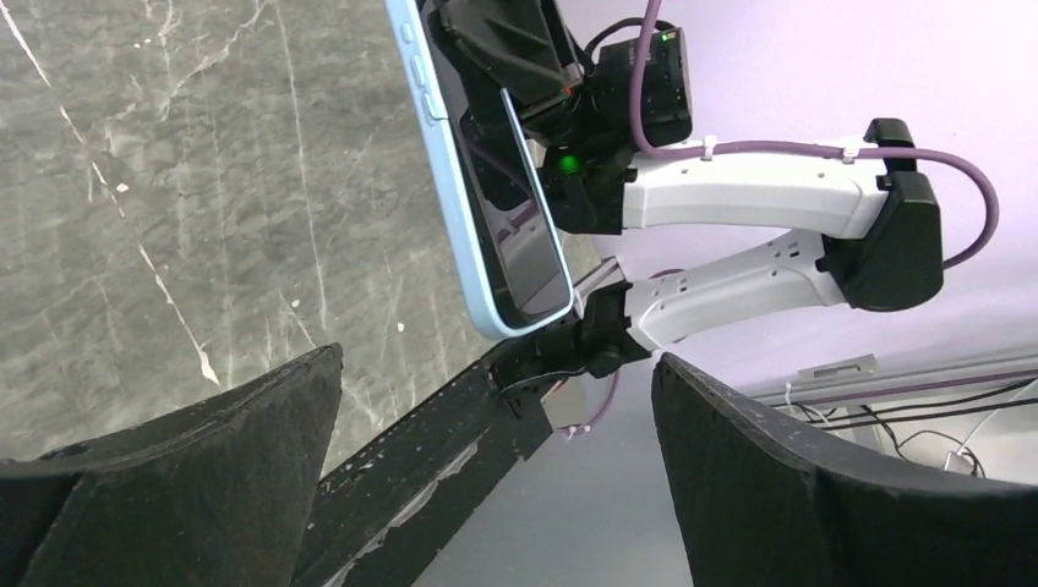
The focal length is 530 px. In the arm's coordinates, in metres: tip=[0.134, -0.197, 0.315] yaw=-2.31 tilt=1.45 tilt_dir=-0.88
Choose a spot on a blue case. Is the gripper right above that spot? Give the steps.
Blue case: at (437, 133)
Where the gripper would land: (143, 472)
Gap right in the picture ≈ -0.017 m (as if seen from straight overhead; perspective puts the point's pixel right of the landing spot)
Gap up in the picture ≈ 0.083 m
Picture right, in the arm's axes = (cos(yaw), sin(yaw)) = (cos(-2.31), sin(-2.31)) = (-0.674, -0.739)
Picture up, in the arm's axes = (-sin(yaw), cos(yaw)) = (0.739, -0.674)
Move = gap right * picture right + gap up * picture up = -0.017 * (-0.674, -0.739) + 0.083 * (0.739, -0.674) = (0.073, -0.043) m
New position = tip + move = (0.134, -0.197) + (0.073, -0.043) = (0.207, -0.240) m
Length of the move = sqrt(0.073^2 + (-0.043)^2) = 0.085 m
Lined up (within 0.02 m)? 0.085 >= 0.02, so no
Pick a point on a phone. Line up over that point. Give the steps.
Phone: at (517, 281)
Where the gripper would land: (143, 472)
Gap right in the picture ≈ 0.030 m
Gap up in the picture ≈ 0.045 m
Picture right, in the arm's axes = (cos(yaw), sin(yaw)) = (cos(-2.31), sin(-2.31)) = (-0.674, -0.739)
Picture up, in the arm's axes = (-sin(yaw), cos(yaw)) = (0.739, -0.674)
Move = gap right * picture right + gap up * picture up = 0.030 * (-0.674, -0.739) + 0.045 * (0.739, -0.674) = (0.013, -0.052) m
New position = tip + move = (0.134, -0.197) + (0.013, -0.052) = (0.147, -0.249) m
Length of the move = sqrt(0.013^2 + (-0.052)^2) = 0.054 m
Already lined up (within 0.02 m)? 0.054 >= 0.02, so no
